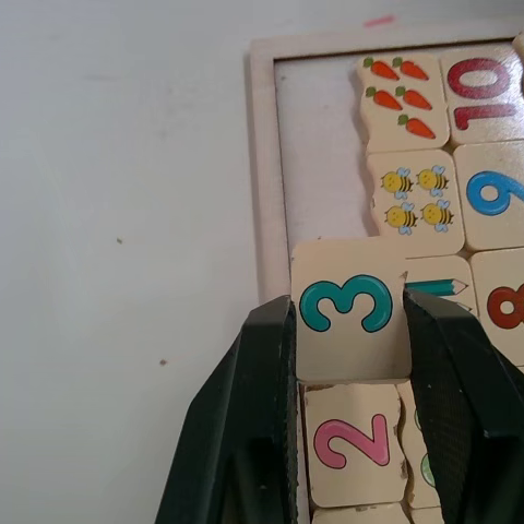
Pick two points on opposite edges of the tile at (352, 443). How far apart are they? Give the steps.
Physical size ≈ 2.6 cm
Opposite edges: (307, 448), (397, 440)
Size in the image = √((397 − 307)² + (448 − 440)²) = 90 px
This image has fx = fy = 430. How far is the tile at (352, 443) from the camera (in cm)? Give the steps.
Depth = focal length × physical size ÷ size in the image = 430 × 2.6 ÷ 90 = 12.4 cm
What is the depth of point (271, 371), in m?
0.068
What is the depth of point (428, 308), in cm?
8.5
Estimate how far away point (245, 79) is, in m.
0.151
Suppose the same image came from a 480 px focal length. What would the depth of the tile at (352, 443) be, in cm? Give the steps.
Depth = focal length × physical size ÷ size in the image = 480 × 2.6 ÷ 90 = 13.9 cm
